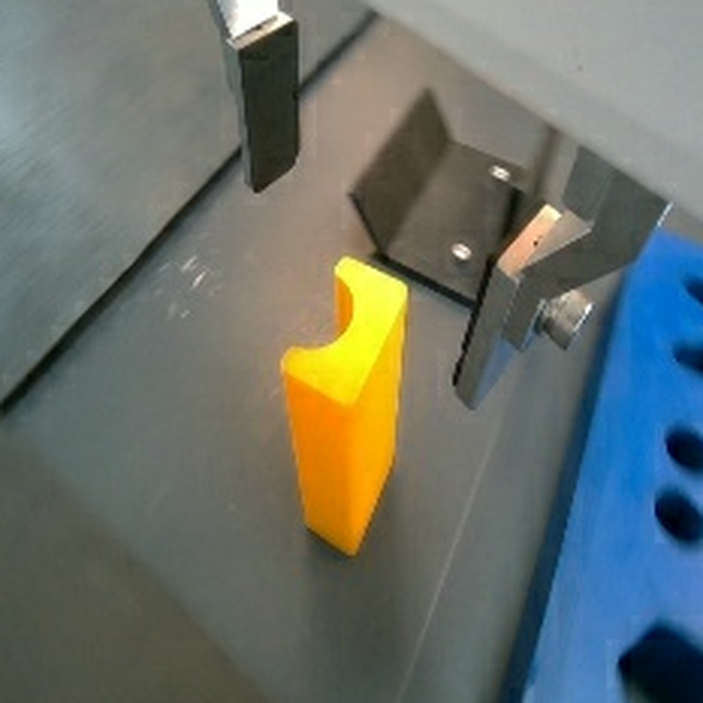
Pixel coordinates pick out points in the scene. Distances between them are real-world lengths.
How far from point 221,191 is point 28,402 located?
0.586 ft

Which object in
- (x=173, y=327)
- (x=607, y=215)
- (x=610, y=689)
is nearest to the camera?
(x=607, y=215)

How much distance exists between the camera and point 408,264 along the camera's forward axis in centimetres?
32.2

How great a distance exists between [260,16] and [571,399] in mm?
232

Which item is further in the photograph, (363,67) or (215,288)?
(363,67)

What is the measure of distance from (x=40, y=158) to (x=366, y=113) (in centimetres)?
25.9

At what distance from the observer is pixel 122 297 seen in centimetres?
31.8

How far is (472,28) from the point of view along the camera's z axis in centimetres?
7.4

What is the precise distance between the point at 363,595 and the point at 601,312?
0.676 feet

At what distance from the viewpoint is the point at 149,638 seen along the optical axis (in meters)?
0.190

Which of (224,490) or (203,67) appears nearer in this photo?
(224,490)

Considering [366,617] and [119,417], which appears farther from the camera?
[119,417]

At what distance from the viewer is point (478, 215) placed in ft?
1.126

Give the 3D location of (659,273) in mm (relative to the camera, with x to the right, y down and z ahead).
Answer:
(162, -31, 254)

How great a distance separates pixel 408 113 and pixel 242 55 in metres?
0.252

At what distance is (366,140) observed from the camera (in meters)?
0.403

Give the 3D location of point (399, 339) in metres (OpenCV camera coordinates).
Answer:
(0.019, -0.004, 0.188)

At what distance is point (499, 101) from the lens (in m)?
0.431

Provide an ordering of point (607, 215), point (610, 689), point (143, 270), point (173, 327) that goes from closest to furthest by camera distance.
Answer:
point (607, 215), point (610, 689), point (173, 327), point (143, 270)

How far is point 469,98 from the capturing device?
43.2 cm

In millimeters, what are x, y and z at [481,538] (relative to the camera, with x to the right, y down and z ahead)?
(64, 70, 237)

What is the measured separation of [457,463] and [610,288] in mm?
152

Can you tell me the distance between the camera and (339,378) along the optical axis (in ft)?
0.526
